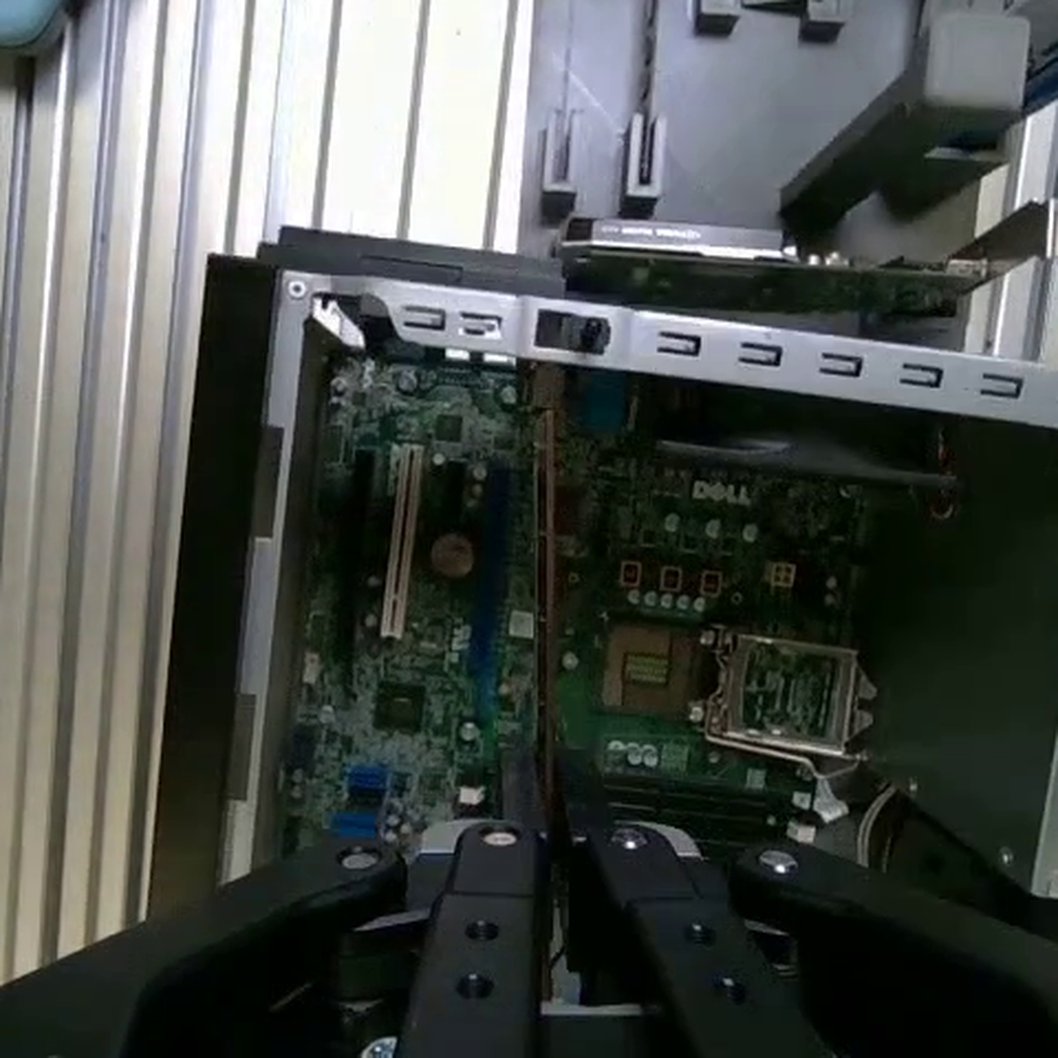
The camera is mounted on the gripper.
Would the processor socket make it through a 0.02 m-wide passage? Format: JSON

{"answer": false}

